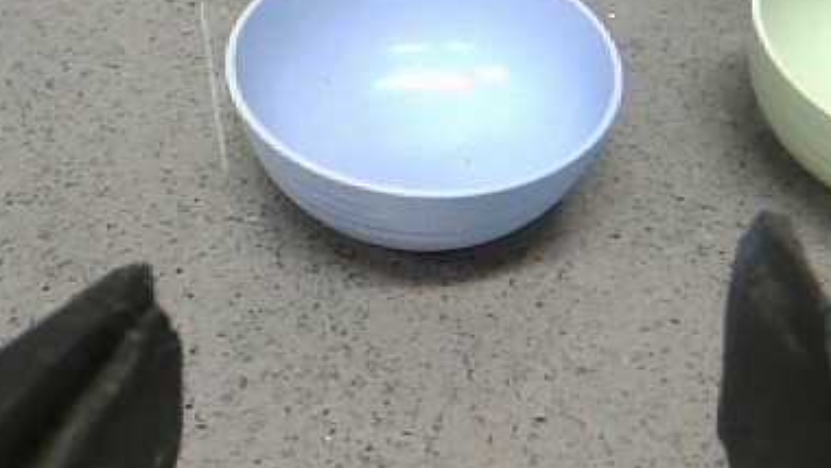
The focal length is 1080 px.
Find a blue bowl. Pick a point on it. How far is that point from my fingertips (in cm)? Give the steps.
Where the fingertips would meet: at (471, 422), depth: about 11.6 cm
Blue bowl: at (427, 92), depth: about 41.4 cm
Forward = object depth - fingertip depth = 41.4 - 11.6 = 29.8 cm
Right of the fingertips: about -1.8 cm
Down from the fingertips: about -4.2 cm
Straight-line distance = sqrt(forward^2 + right^2 + down^2) = sqrt(29.8^2 + (-1.8)^2 + (-4.2)^2) = 30.1 cm
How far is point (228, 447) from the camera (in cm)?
30.8
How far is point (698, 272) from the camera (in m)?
0.373
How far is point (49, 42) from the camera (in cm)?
43.8
